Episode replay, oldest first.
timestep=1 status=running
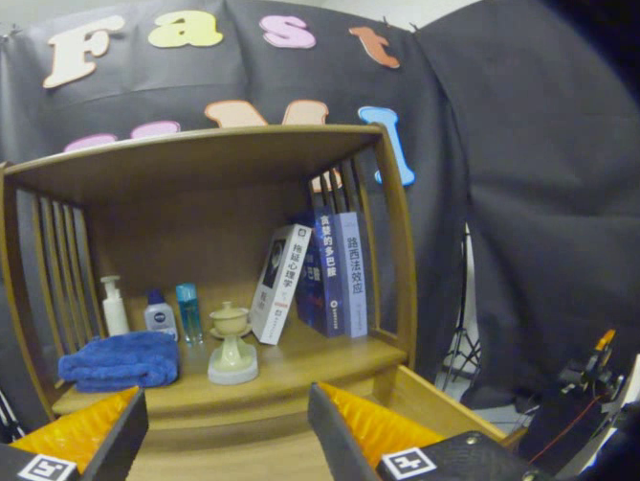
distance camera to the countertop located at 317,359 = 46.7 cm
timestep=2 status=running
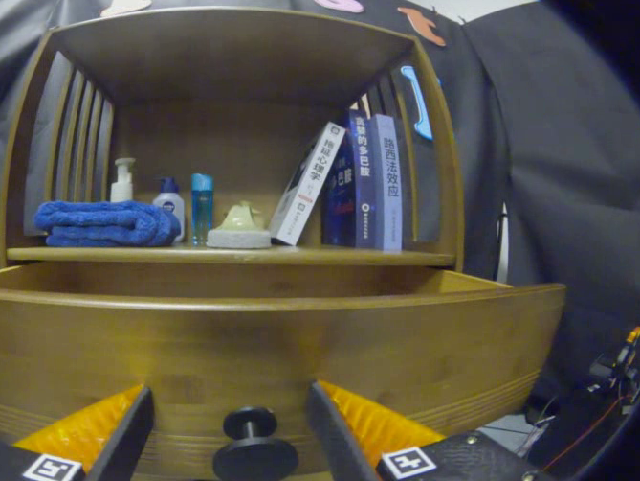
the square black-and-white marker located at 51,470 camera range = 3.6 cm
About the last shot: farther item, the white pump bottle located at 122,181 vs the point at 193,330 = The white pump bottle located at 122,181
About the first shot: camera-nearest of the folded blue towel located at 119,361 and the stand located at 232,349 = The folded blue towel
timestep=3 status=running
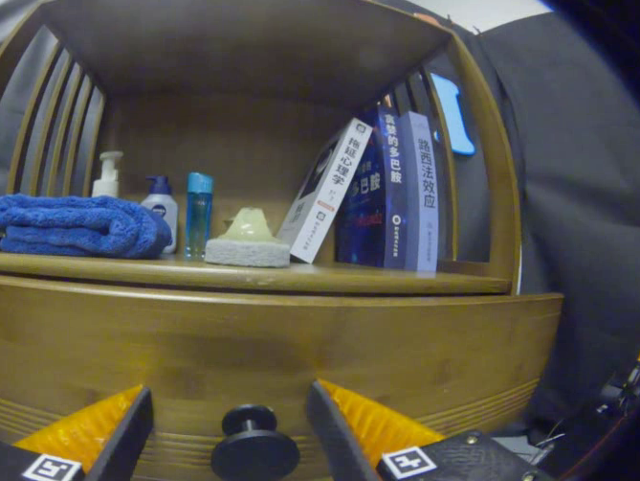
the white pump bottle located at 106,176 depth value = 40.2 cm
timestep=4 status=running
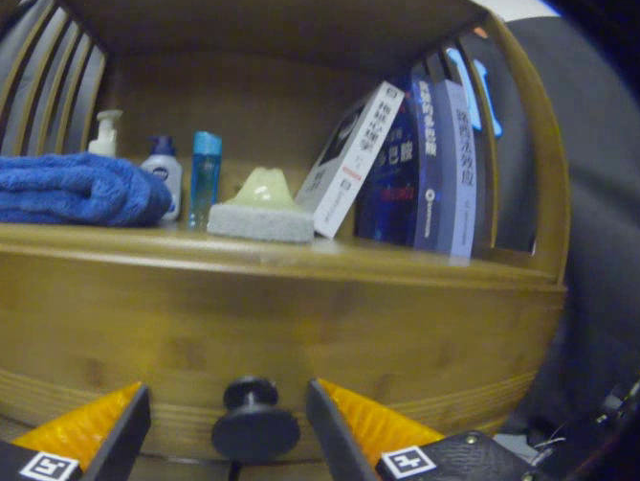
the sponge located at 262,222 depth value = 19.3 cm
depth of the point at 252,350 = 13.7 cm
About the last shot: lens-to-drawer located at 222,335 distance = 13.3 cm
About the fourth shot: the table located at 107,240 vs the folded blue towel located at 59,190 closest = The table
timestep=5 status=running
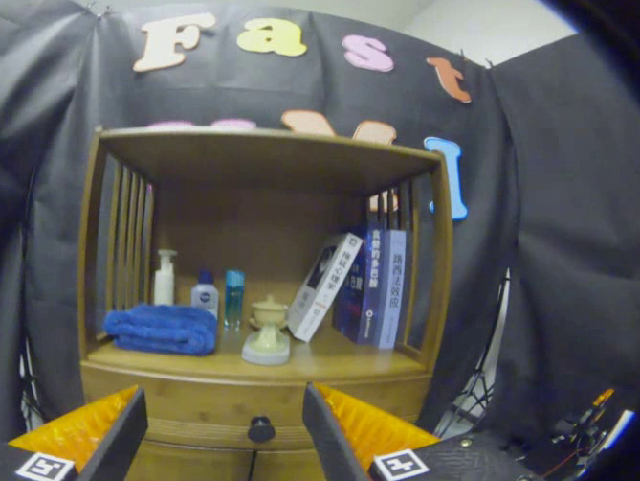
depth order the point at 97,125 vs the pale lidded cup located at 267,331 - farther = The point at 97,125
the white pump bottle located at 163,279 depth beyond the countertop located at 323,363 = 13.5 cm
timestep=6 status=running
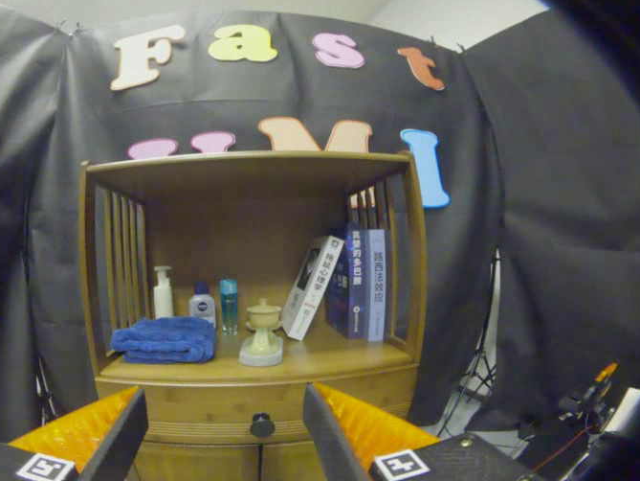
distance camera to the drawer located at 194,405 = 38.3 cm
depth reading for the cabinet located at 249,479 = 39.6 cm
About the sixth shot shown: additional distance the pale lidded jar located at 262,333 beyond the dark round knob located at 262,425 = 12.7 cm
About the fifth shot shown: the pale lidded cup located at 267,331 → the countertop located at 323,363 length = 10.9 cm
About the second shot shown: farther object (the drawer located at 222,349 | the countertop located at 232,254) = The countertop
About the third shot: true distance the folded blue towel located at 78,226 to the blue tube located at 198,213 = 23.6 cm
